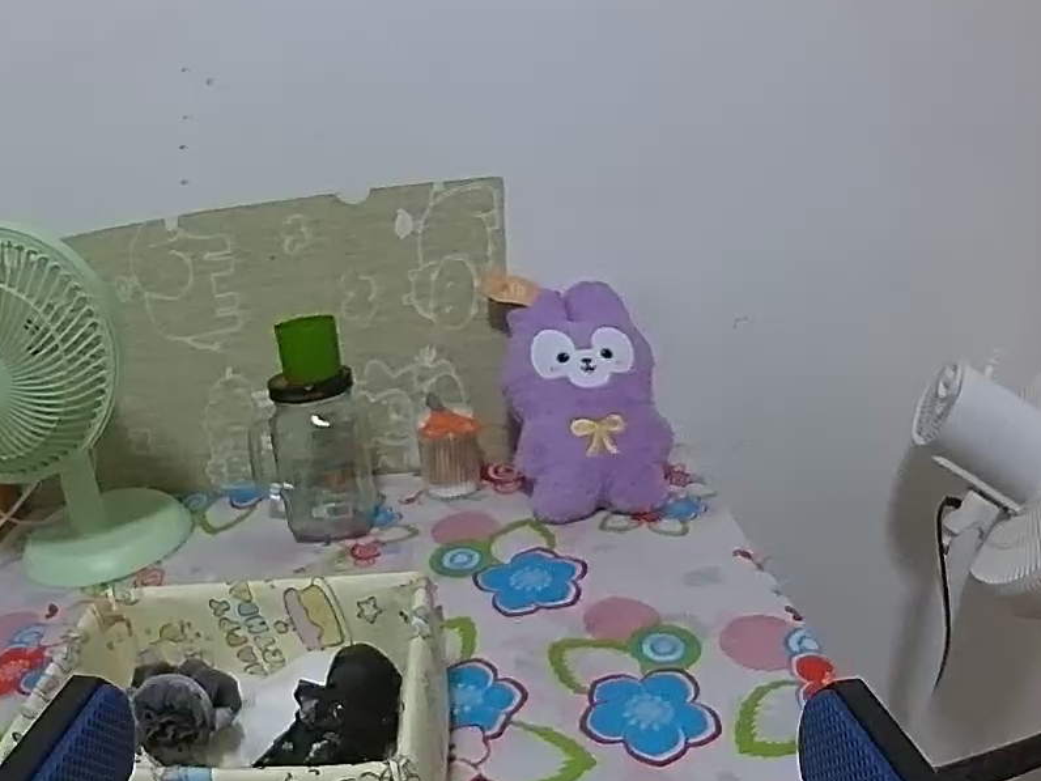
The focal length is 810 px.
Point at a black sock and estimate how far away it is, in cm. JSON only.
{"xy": [347, 700], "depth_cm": 35.7}
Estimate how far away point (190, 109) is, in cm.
67.6
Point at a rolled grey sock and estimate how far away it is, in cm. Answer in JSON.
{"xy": [183, 704], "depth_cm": 34.2}
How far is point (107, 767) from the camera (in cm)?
9.8
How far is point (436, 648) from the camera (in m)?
0.409
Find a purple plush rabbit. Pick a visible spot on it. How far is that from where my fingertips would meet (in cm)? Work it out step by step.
Where the fingertips would meet: at (472, 678), depth ≈ 12.9 cm
Purple plush rabbit: at (587, 404), depth ≈ 67.1 cm
Ahead = object depth - fingertip depth = 67.1 - 12.9 = 54.2 cm
Right of the fingertips ≈ 10.2 cm
Down from the fingertips ≈ -7.9 cm
Total distance = √(ahead² + right² + down²) = √(54.2² + 10.2² + (-7.9)²) = 55.7 cm
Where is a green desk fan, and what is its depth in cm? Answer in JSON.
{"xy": [5, 383], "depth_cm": 53.2}
